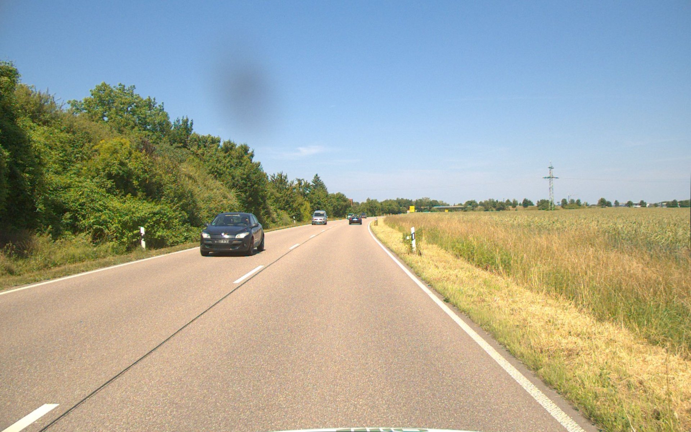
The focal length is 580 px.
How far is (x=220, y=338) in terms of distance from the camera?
7.01 meters

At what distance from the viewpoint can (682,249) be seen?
11161mm

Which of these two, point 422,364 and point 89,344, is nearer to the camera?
point 422,364

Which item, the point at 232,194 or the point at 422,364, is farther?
the point at 232,194

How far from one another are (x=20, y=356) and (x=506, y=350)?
17.4 feet

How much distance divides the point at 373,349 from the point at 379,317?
1908 mm

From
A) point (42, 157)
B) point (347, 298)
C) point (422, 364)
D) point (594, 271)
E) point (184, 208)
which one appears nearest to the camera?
point (422, 364)

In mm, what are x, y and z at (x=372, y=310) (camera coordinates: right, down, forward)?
(337, 1473, 9171)

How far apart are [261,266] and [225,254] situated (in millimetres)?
5230

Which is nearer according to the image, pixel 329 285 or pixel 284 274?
pixel 329 285

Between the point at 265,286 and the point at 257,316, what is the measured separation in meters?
3.41

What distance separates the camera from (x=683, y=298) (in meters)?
7.86

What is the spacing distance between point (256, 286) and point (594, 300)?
6.38 meters

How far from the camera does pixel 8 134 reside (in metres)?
19.8

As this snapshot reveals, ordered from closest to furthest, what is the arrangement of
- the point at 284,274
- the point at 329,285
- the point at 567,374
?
the point at 567,374, the point at 329,285, the point at 284,274

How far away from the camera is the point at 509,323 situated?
7.51 m

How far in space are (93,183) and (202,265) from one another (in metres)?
12.4

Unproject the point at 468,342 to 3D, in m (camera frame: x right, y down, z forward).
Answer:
(1.39, 1.47, 6.87)

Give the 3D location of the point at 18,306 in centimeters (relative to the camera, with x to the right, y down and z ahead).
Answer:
(-541, 146, 944)

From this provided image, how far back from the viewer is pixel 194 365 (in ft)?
19.2

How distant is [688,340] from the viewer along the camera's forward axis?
271 inches

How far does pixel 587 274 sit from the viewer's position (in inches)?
385

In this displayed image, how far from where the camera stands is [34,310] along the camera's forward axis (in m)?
8.92
